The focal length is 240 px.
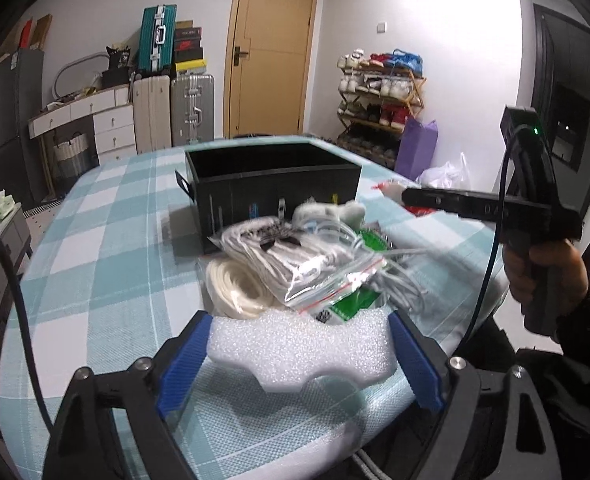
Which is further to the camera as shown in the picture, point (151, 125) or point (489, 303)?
point (151, 125)

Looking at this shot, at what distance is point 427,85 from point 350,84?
55.4 cm

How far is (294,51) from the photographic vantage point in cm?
193.7

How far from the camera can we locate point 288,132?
251.6 cm

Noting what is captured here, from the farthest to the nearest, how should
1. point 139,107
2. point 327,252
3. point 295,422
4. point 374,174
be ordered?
point 139,107 → point 374,174 → point 327,252 → point 295,422

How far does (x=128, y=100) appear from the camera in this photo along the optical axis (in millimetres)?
1253

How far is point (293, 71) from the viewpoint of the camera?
2.080 metres

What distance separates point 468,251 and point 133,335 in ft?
1.231

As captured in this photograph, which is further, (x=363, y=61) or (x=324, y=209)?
(x=363, y=61)

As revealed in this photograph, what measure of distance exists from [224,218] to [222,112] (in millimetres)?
2294

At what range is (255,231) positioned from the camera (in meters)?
0.189

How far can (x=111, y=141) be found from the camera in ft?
4.359

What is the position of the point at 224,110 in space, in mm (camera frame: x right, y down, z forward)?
(-686, -1243, 2035)

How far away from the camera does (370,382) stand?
0.283ft

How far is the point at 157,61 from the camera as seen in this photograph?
120.4cm

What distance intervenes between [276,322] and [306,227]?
118 millimetres

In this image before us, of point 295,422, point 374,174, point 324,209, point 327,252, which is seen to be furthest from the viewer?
point 374,174

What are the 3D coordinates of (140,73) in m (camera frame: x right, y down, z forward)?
(-1.143, -1.236, 1.199)

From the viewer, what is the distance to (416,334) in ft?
0.265

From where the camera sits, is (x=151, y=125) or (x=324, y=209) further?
(x=151, y=125)

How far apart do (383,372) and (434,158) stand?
65.55 inches

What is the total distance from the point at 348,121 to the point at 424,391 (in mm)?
2067

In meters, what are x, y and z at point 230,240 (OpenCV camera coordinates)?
(-0.049, 0.000, 0.181)
